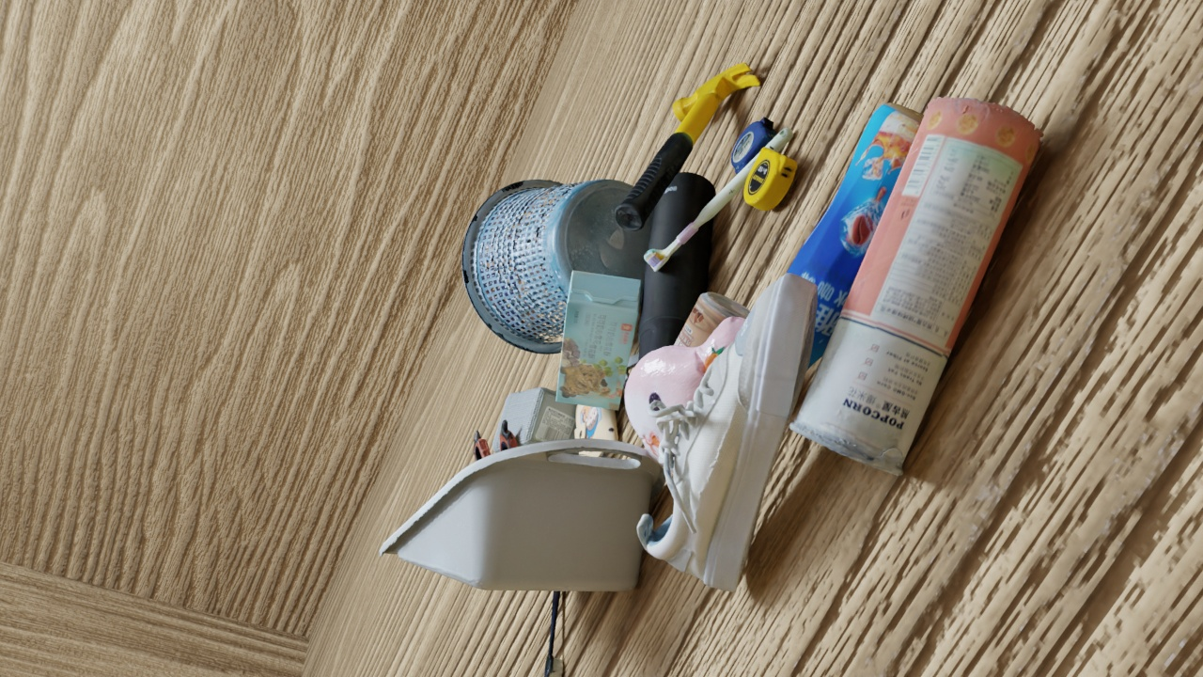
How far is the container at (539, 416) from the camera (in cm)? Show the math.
Edges: (495, 426), (575, 412)
Real size parallel to the image plane: about 10.6 cm
Apparent size = sqrt((575 - 495)^2 + (426 - 412)^2) = 81 px
Focal length: about 860 px
Depth = focal length * real size / apparent size = 860 * 10.6 / 81 = 112.5 cm
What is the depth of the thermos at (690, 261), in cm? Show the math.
Edges: (688, 173), (668, 345)
Real size parallel to the image plane: about 17.9 cm
Apparent size = sqrt((688 - 668)^2 + (345 - 173)^2) = 173 px
Depth = focal length * real size / apparent size = 860 * 17.9 / 173 = 89.0 cm
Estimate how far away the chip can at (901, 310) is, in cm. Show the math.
Edges: (992, 105), (844, 456)
Real size parallel to the image plane: about 22.8 cm
Apparent size = sqrt((992 - 844)^2 + (456 - 105)^2) = 381 px
Depth = focal length * real size / apparent size = 860 * 22.8 / 381 = 51.5 cm
